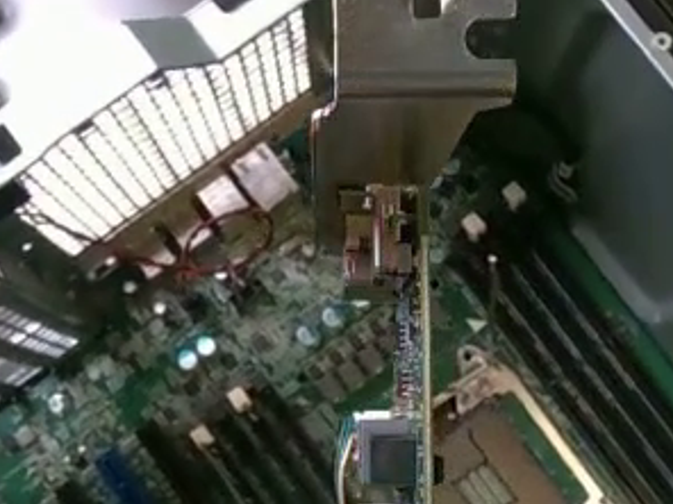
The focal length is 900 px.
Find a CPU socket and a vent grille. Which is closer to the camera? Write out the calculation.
CPU socket: at (510, 484), depth ≈ 35.6 cm
Vent grille: at (173, 155), depth ≈ 31.4 cm
Compare the depths: 31.4 < 35.6
Closer: vent grille
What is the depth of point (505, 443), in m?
0.357
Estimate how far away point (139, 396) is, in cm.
37.1
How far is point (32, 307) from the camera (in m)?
0.298
